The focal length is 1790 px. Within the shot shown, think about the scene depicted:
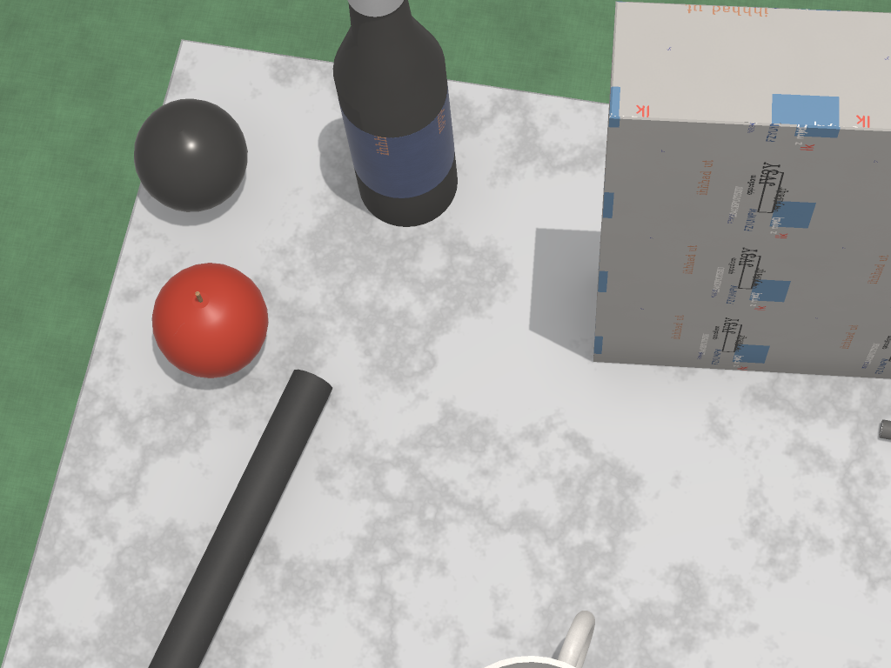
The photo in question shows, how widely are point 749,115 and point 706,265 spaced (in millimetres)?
151

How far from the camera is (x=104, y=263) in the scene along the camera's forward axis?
197.9 centimetres

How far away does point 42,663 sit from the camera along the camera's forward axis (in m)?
0.987

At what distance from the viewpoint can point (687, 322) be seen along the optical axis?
963mm

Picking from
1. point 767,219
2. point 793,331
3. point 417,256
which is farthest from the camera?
point 417,256

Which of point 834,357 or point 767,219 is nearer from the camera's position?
point 767,219

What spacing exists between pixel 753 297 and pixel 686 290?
0.036 m

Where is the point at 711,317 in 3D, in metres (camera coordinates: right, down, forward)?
(0.142, -0.009, 0.955)

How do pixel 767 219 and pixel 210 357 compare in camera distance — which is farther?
pixel 210 357

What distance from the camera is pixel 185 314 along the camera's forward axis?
993mm

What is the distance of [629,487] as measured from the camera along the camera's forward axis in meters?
1.005

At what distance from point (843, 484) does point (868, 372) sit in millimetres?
65

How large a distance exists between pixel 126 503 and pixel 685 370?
1.075 feet

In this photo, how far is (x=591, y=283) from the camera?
41.36 inches

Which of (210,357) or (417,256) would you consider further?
(417,256)

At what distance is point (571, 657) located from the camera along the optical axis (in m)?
0.883

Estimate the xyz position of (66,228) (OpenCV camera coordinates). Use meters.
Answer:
(-0.422, -0.118, 1.997)

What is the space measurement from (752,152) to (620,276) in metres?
0.152

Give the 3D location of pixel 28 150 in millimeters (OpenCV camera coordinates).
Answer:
(-474, -208, 2035)

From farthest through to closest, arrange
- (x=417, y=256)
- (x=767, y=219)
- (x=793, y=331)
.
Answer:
1. (x=417, y=256)
2. (x=793, y=331)
3. (x=767, y=219)

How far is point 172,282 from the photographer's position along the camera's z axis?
3.307 feet

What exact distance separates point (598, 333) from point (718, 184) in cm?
19.9

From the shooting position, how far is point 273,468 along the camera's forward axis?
3.263 ft
